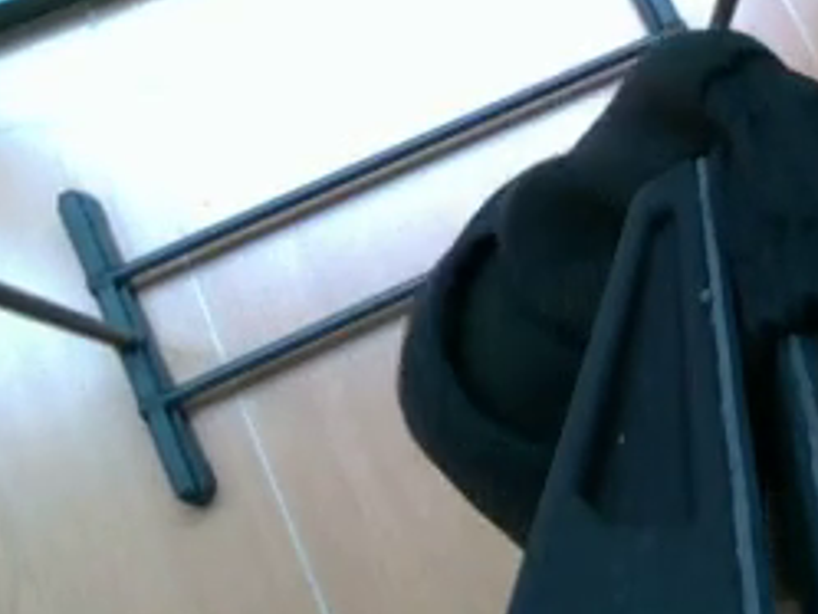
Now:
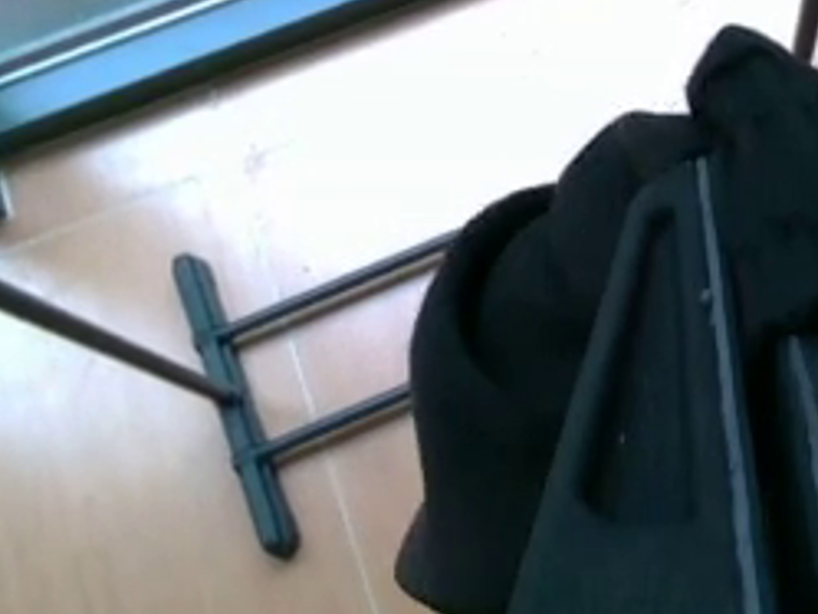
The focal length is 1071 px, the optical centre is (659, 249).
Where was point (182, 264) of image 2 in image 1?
[68, 201]
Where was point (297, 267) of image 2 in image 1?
[195, 202]
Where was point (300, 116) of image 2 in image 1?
[189, 38]
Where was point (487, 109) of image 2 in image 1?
[393, 29]
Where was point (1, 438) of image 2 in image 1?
out of view
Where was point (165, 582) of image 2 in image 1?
[72, 538]
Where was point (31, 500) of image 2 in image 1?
out of view
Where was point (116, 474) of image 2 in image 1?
[9, 427]
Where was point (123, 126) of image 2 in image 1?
out of view
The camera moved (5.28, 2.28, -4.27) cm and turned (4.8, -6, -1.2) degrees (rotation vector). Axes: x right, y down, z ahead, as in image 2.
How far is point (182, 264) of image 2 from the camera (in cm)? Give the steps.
In image 1: (68, 201)
Lens distortion: too large to triangulate
Estimated depth ≈ 175.6 cm
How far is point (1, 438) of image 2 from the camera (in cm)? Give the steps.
In image 1: out of view, so can't triangulate
Estimated depth ≈ 168.2 cm
